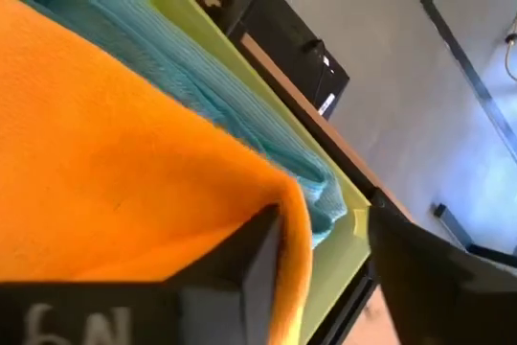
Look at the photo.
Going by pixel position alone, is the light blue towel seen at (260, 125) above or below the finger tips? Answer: Above
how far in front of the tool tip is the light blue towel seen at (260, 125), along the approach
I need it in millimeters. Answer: 58 mm
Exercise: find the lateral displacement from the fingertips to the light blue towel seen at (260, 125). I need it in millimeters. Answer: Left by 25 mm
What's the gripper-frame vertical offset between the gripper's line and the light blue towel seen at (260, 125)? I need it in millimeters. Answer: Up by 24 mm
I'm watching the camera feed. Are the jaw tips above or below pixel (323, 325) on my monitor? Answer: Above
